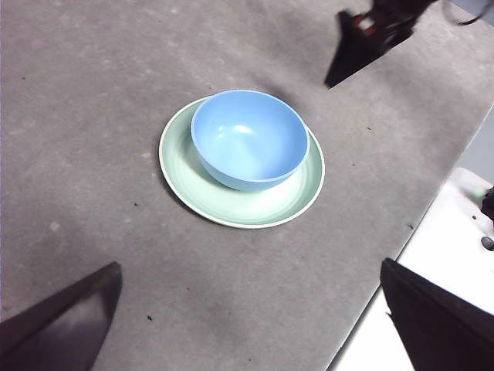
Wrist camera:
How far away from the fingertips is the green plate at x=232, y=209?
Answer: 27.6cm
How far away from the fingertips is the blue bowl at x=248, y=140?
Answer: 34.6cm
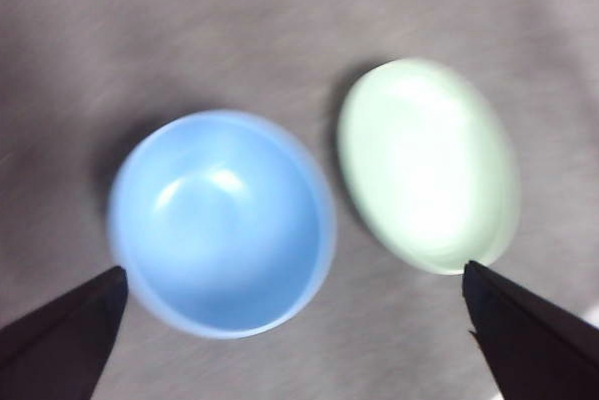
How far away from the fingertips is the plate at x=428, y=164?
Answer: 34.5cm
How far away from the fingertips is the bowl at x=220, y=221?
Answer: 20.9cm
